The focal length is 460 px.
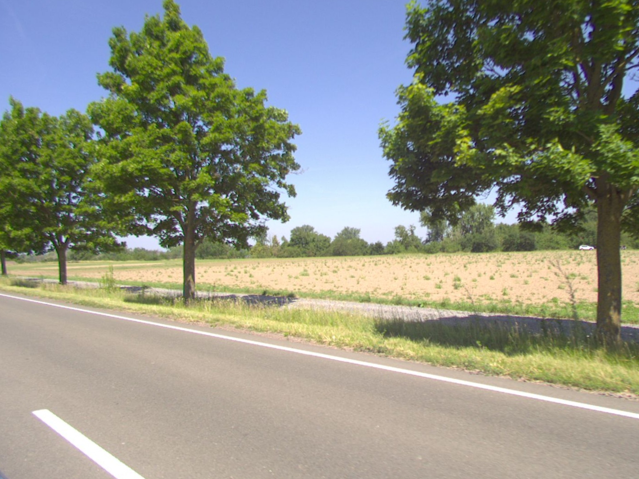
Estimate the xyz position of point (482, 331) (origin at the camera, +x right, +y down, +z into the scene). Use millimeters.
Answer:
(4318, 2382, 11798)

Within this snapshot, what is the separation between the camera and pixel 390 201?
10243 mm

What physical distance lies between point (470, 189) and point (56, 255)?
27.8 meters

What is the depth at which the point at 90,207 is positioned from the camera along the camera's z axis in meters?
28.7

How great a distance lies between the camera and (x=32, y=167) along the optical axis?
88.1 ft

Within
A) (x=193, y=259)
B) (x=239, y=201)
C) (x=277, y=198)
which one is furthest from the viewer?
(x=277, y=198)

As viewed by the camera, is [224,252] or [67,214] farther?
[67,214]

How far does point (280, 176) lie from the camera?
18.4 meters

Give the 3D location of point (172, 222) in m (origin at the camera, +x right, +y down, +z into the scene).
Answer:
(-5.94, -0.66, 19.41)

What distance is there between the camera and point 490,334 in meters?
12.0

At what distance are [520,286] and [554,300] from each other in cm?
824

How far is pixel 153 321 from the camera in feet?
38.1

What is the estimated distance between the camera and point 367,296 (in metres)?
24.3

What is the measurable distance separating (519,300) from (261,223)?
39.2 feet

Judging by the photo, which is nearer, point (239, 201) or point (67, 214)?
point (239, 201)

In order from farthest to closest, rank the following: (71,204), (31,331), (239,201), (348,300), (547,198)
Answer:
(71,204) → (348,300) → (239,201) → (31,331) → (547,198)

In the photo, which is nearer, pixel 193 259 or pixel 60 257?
pixel 193 259

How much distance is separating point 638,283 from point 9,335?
30.4 m

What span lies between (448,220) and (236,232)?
436 inches

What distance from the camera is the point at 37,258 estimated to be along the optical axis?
95.2 ft

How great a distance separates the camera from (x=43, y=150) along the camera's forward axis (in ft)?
92.0

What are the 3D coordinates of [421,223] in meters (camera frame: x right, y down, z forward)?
(1.98, -0.30, 8.77)

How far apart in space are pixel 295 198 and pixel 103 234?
592 inches
